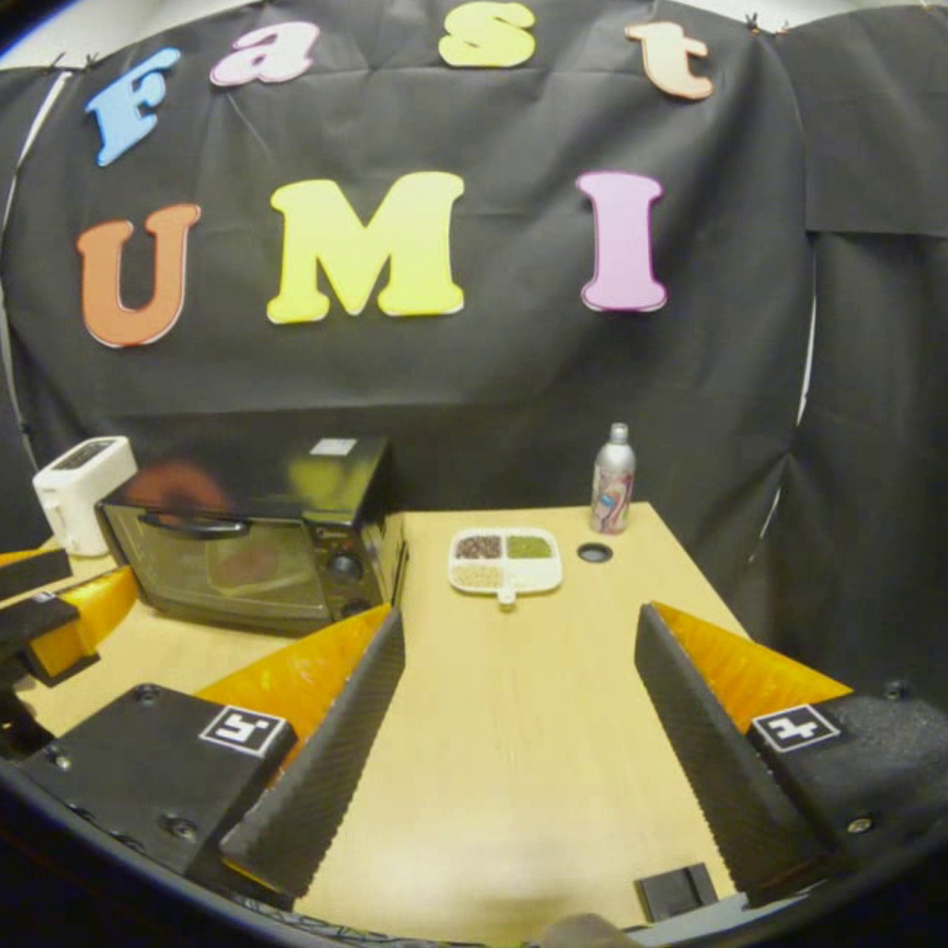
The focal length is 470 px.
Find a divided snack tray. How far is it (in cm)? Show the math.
Pixel: (504, 559)
Endpoints: (447, 567), (561, 567)
Apparent size = 561 − 447 = 114 px
Real size ≈ 15.7 cm
Depth = focal length × real size / apparent size = 470 × 15.7 / 114 = 64.7 cm
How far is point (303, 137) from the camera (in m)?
0.61
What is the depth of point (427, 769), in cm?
31.2
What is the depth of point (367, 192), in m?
0.67
